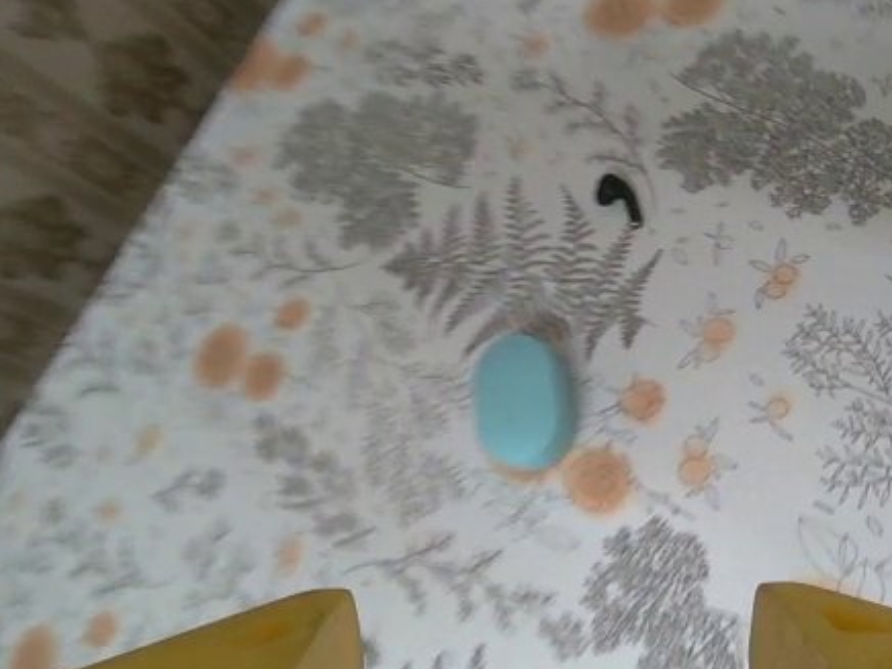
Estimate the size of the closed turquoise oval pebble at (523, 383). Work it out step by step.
Real size ≈ 5.9 cm
Edges: (523, 334), (523, 469)
Size in pixels = 469 − 334 = 135 px
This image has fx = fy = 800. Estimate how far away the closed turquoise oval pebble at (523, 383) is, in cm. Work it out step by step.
Distance = focal length × real size / size in pixels = 800 × 5.9 / 135 = 35.0 cm
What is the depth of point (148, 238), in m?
0.548
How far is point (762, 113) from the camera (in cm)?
37.6
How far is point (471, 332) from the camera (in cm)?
40.3
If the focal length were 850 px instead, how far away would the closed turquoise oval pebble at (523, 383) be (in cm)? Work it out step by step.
Distance = focal length × real size / size in pixels = 850 × 5.9 / 135 = 37.1 cm
